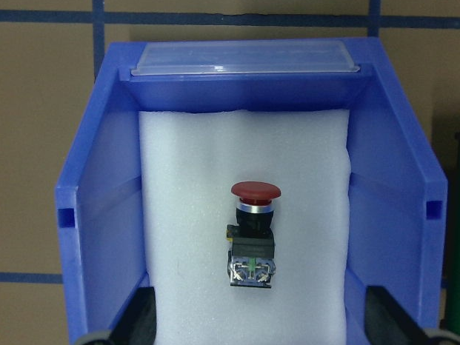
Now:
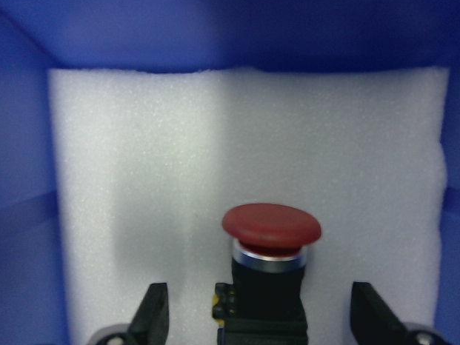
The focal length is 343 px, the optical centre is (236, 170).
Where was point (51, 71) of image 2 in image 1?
[141, 112]
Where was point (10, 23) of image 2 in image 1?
[128, 92]
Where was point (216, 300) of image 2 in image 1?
[228, 231]
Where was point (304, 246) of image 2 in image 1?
[272, 200]
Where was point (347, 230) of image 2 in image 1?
[298, 196]
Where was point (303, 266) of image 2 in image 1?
[272, 211]
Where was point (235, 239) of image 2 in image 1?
[238, 197]
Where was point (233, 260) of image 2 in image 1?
[237, 209]
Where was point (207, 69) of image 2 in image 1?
[222, 111]
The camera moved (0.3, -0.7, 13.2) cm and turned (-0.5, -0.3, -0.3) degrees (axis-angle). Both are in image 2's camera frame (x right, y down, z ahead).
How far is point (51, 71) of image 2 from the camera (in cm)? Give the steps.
Same point in image 1: (141, 112)
Lens distortion: small
Corrected for the turn = (141, 112) rotated by (0.5, 0.3, 0.3) degrees = (143, 109)
Disparity in x = 143 - 51 = 92 px
Pixels from centre = 143 - 236 = -93 px
Depth = (focal length * move right - pixels from centre * move ahead) / disparity = (343 * 0.3 - (-93) * 13.2) / 92 = (102.9 - (-1227.6)) / 92 = 1330.5 / 92 = 14.5 cm
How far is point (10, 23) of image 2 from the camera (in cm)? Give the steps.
Same point in image 1: (128, 92)
Lens distortion: small
Corrected for the turn = (128, 92) rotated by (0.5, 0.3, 0.3) degrees = (130, 88)
Disparity in x = 130 - 10 = 120 px
Pixels from centre = 130 - 236 = -106 px
Depth = (focal length * move right - pixels from centre * move ahead) / disparity = (343 * 0.3 - (-106) * 13.2) / 120 = (102.9 - (-1399.2)) / 120 = 1502.1 / 120 = 12.5 cm
